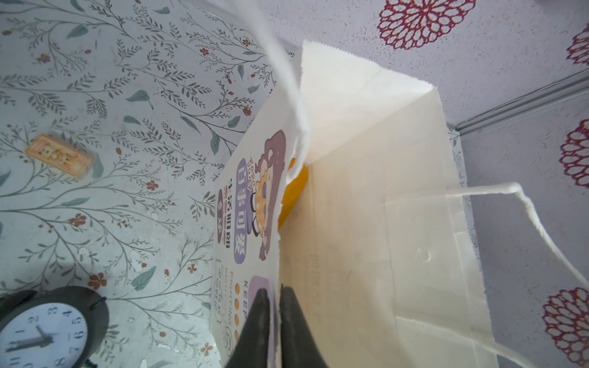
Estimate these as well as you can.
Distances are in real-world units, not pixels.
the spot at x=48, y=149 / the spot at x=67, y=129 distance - 37 millimeters
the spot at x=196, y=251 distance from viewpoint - 307 millimeters
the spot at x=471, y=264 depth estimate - 129 millimeters
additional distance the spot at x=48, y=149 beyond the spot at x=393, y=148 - 82 millimeters
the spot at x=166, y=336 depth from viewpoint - 272 millimeters
